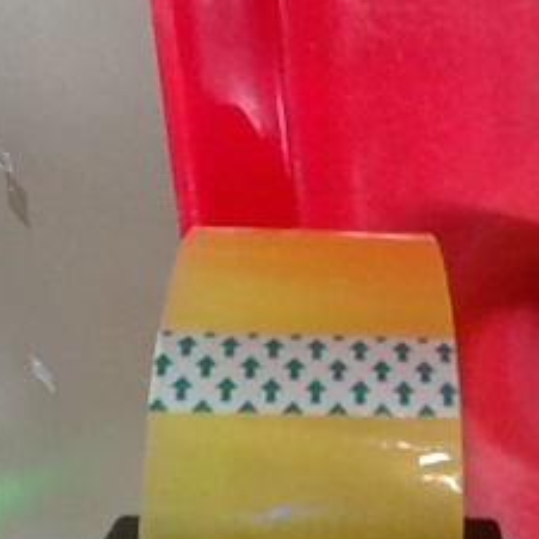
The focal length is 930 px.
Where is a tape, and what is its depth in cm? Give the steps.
Location: (301, 492)
Edges: (141, 515), (463, 515)
Span in the image = 463 − 141 = 322 px
Physical span ≈ 4.6 cm
Distance from the camera = focal length × physical span ÷ span in the image = 930 × 4.6 ÷ 322 = 13.3 cm
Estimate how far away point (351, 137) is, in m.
0.250
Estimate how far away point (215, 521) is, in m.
0.129
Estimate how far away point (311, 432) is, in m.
0.133
